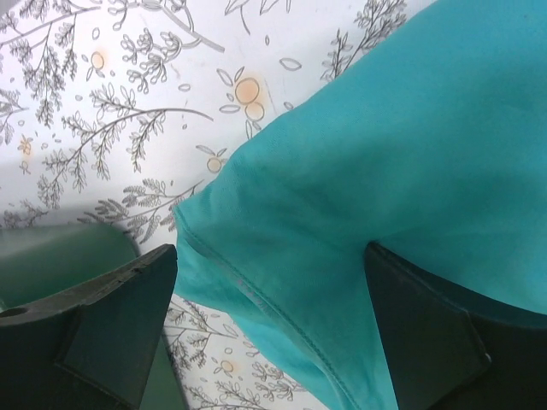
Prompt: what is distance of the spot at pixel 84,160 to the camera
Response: roughly 21.4 centimetres

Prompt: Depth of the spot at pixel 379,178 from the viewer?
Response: roughly 12.7 centimetres

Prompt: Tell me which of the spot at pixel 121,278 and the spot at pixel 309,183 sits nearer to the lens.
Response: the spot at pixel 121,278

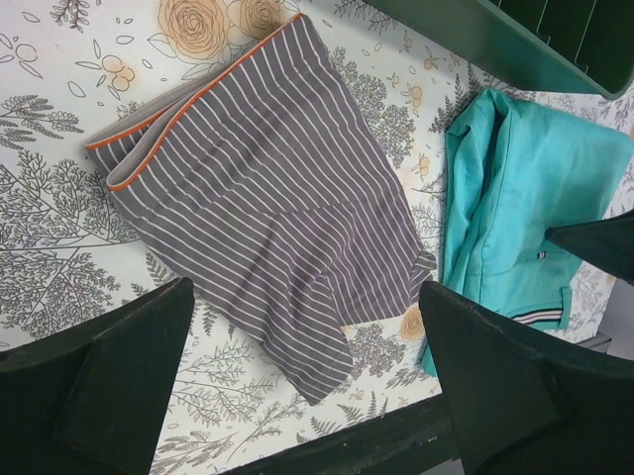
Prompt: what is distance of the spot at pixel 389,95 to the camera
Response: roughly 30.0 centimetres

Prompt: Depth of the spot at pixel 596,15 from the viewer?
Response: roughly 33.2 centimetres

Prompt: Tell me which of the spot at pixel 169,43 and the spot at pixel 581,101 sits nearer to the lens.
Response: the spot at pixel 169,43

